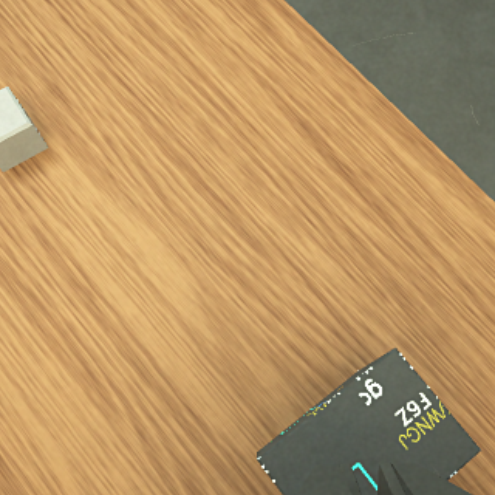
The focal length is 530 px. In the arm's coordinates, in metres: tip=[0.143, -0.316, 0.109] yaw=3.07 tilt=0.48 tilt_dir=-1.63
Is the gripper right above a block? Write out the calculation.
Block: pixel (3, 129)
Where the gripper would land: (312, 464)
Gap right in the image: about -0.146 m
Gap up in the image: about 0.162 m
Image right, in the arm's axes = (cos(yaw), sin(yaw)) = (cos(3.07), sin(3.07)) = (-0.997, 0.072)
Image up, in the arm's axes = (-sin(yaw), cos(yaw)) = (-0.072, -0.997)
Move = gap right * image right + gap up * image up = -0.146 * (-0.997, 0.072) + 0.162 * (-0.072, -0.997) = (0.134, -0.172) m
Goal = tip + move = (0.143, -0.316) + (0.134, -0.172) = (0.277, -0.488) m
Distance to move = sqrt(0.134^2 + (-0.172)^2) = 0.218 m
Lined up (within 0.02 m)? 0.218 >= 0.02, so no
